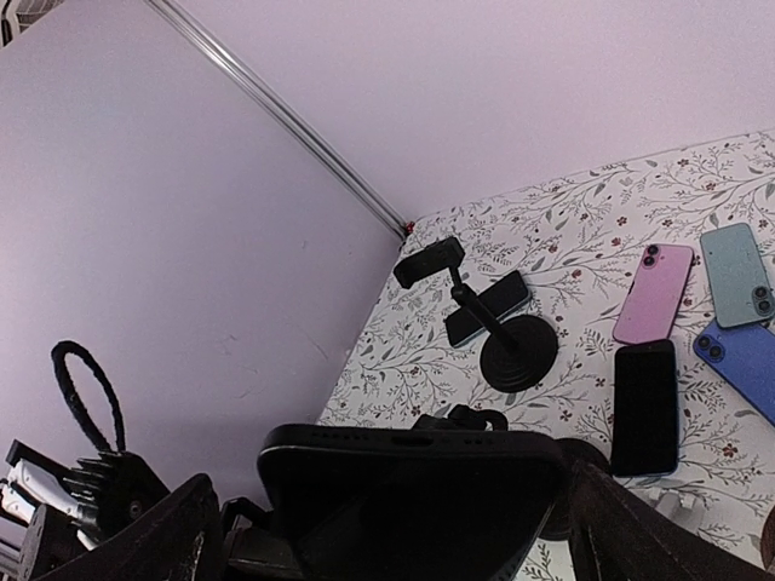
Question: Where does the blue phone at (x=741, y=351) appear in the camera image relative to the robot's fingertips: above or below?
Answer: Above

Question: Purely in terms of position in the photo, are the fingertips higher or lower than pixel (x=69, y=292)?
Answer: Lower

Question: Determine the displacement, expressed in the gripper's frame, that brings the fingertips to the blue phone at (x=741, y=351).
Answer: Right: 35.2 centimetres, then down: 10.0 centimetres, then forward: 18.5 centimetres

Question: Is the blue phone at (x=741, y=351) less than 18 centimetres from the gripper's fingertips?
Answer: No

